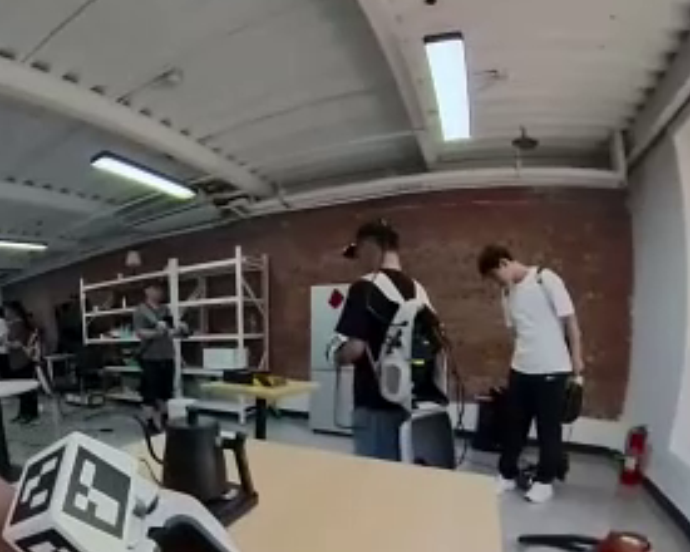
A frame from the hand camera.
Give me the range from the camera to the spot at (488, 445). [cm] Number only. 342.3
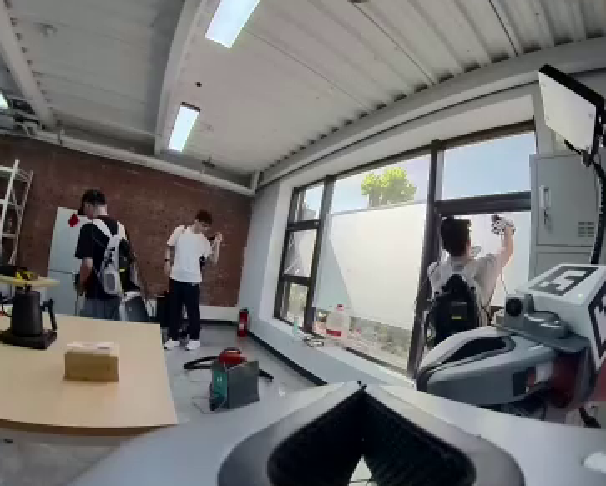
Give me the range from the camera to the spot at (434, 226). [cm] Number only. 200.3
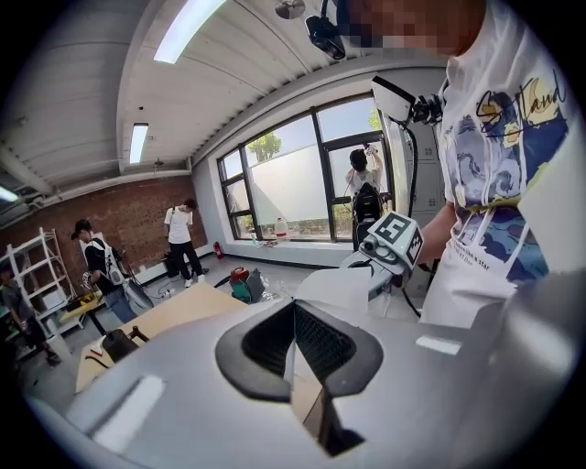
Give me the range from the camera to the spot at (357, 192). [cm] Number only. 127.6
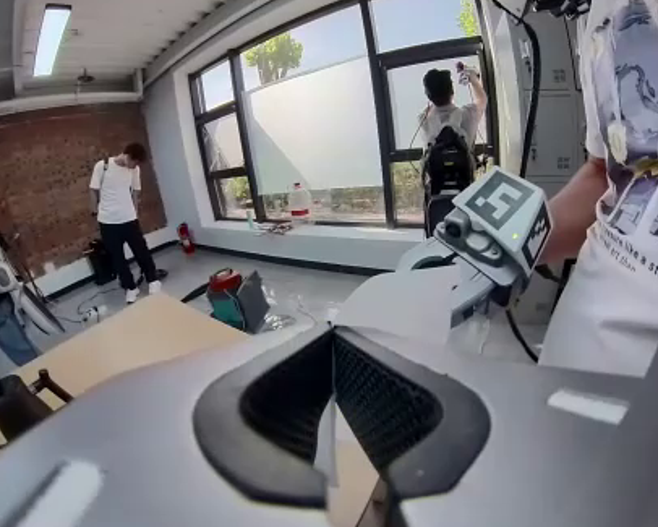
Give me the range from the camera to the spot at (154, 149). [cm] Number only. 318.3
